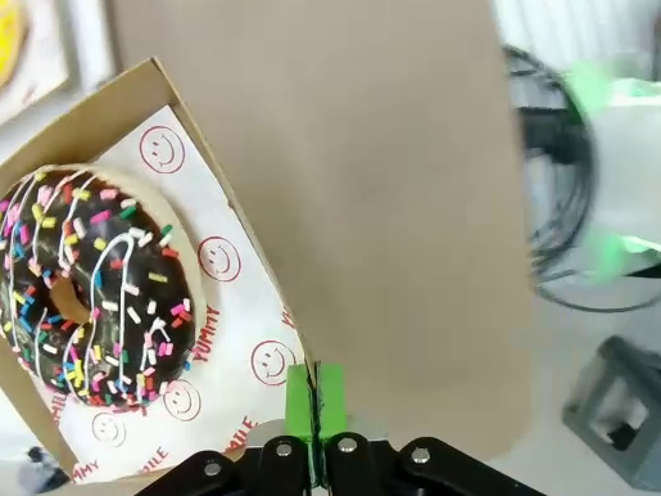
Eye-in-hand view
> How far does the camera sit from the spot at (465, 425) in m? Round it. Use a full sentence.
Measured from the camera, the spot at (465, 425) is 0.35 m away.
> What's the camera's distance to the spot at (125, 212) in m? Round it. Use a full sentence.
The z-distance from the camera to the spot at (125, 212) is 0.14 m.
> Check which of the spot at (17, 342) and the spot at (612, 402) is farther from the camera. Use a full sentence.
Measured from the camera, the farther of the spot at (17, 342) and the spot at (612, 402) is the spot at (612, 402).
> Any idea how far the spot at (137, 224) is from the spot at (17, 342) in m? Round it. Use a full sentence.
Between the spot at (137, 224) and the spot at (17, 342), the distance is 0.08 m.
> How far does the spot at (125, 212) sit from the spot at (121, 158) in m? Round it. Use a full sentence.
Measured point to point, the spot at (121, 158) and the spot at (125, 212) are 0.03 m apart.
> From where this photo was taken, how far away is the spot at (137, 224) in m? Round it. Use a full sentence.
The camera's distance to the spot at (137, 224) comes out to 0.14 m.
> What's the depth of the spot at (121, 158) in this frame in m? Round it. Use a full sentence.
The spot at (121, 158) lies at roughly 0.16 m from the camera.
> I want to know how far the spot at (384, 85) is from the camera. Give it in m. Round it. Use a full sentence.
Seen from the camera, the spot at (384, 85) lies at a depth of 0.28 m.
